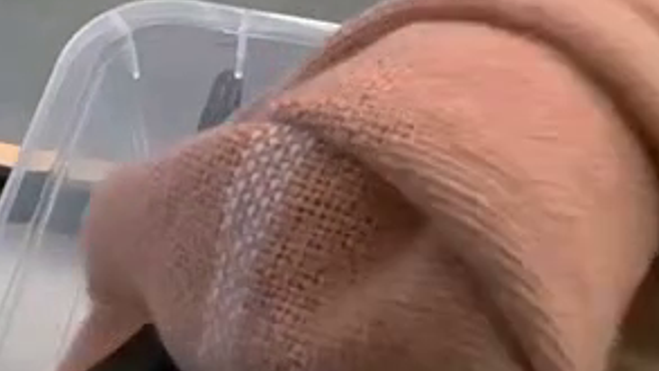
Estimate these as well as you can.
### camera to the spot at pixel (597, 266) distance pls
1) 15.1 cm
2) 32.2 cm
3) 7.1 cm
3) 7.1 cm

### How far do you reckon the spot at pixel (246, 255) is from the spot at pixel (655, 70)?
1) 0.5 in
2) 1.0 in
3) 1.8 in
3) 1.8 in

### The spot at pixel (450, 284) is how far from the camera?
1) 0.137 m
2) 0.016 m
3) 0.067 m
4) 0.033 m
3) 0.067 m

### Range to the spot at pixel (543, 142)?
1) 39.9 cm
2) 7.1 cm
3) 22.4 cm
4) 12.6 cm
2) 7.1 cm

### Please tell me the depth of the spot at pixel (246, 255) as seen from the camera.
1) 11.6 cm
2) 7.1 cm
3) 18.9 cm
2) 7.1 cm

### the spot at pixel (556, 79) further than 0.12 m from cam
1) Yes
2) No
2) No

